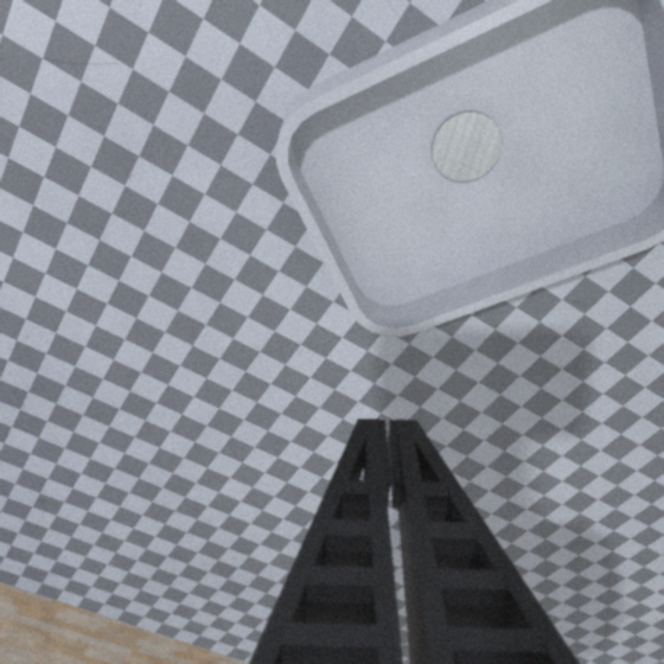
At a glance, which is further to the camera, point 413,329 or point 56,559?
point 56,559

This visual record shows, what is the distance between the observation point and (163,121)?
6.89 inches

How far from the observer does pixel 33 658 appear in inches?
69.36

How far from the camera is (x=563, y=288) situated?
0.206m

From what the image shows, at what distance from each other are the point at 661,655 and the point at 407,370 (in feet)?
0.838

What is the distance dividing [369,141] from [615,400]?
5.57 inches

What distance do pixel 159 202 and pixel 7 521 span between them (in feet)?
0.596

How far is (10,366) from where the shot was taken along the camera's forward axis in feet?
0.742

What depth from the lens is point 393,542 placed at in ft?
0.929

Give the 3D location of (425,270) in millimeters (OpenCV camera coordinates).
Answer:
(31, -20, 199)

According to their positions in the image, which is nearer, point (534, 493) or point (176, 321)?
point (176, 321)

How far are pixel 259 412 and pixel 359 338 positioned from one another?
53 millimetres

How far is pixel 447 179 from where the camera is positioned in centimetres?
18.1

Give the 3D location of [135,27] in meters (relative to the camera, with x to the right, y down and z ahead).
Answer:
(-0.053, -0.082, 0.161)

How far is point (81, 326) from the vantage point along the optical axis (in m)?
0.216

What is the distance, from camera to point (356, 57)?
0.541 ft
